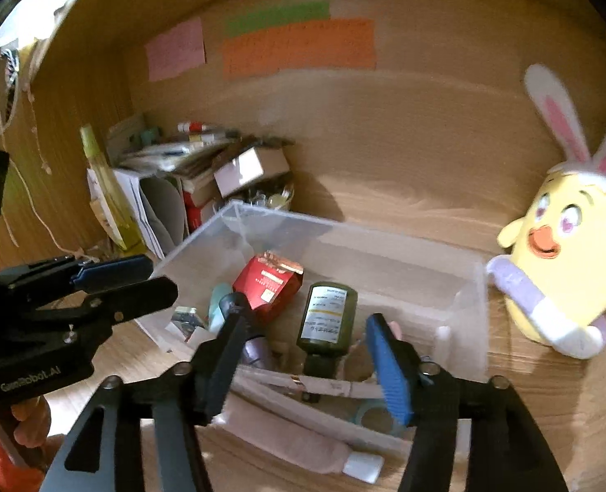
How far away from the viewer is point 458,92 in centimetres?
19.5

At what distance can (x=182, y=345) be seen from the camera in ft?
0.456

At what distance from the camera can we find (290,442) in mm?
140

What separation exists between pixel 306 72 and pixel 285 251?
0.216 m

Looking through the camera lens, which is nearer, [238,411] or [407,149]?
[238,411]

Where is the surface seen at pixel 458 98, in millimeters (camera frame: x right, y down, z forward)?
(163, -158, 199)

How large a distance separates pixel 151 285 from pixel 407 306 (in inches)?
8.80

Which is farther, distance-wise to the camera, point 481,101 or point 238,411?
point 481,101

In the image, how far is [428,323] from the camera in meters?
0.218

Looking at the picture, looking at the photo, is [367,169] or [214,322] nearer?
[214,322]

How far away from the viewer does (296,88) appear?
0.271 metres

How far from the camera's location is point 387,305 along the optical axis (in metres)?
0.242

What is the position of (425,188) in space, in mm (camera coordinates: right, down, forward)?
(149, -71, 280)

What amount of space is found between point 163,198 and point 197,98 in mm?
179

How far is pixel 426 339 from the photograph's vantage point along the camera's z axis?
205 millimetres

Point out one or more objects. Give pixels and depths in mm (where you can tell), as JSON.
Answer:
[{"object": "dark green bottle", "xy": [327, 319], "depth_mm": 180}, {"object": "plush chick", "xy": [572, 246]}, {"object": "clear plastic bin", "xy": [465, 295]}, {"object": "red packet", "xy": [269, 285], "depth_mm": 238}]

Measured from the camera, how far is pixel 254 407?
164mm
